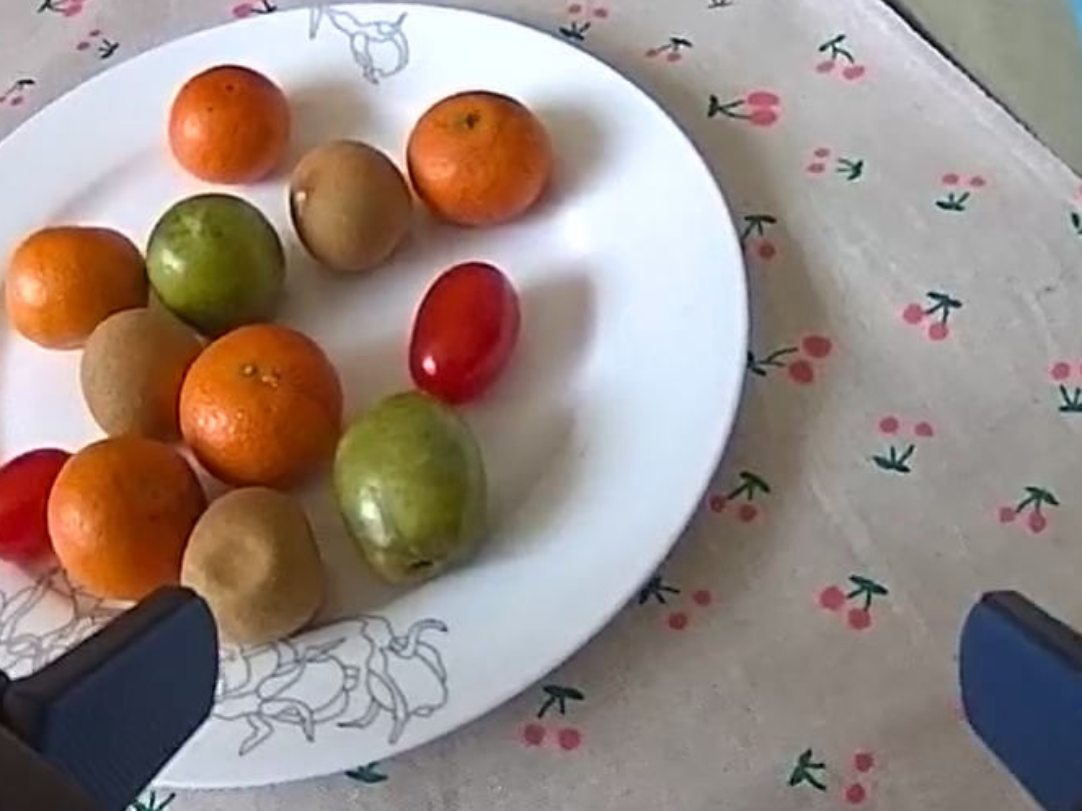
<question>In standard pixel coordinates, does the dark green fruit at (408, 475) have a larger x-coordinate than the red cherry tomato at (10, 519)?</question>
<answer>Yes.</answer>
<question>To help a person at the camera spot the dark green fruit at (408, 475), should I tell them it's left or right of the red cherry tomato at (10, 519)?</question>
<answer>Right.</answer>
